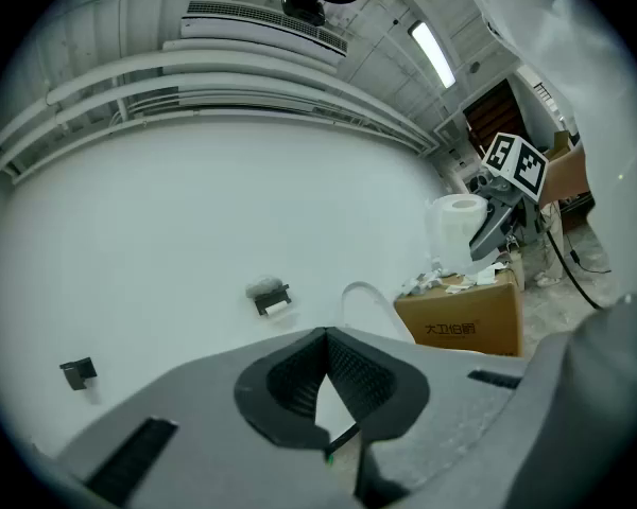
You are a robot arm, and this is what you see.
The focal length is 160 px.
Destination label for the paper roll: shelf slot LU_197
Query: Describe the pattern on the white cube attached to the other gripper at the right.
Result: Black and white square fiducial markers
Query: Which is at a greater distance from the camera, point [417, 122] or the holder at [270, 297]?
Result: Point [417, 122]
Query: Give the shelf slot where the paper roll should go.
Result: The paper roll should go in shelf slot LU_197.
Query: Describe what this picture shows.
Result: A fisheye view past a gripper with dark jaws shows a white wall with small black holders, pipes and an air conditioner above, and a cardboard box and another gripper with a marker cube on the right.
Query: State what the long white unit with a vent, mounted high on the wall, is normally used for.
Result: It is normally used to cool or heat the air in a room.
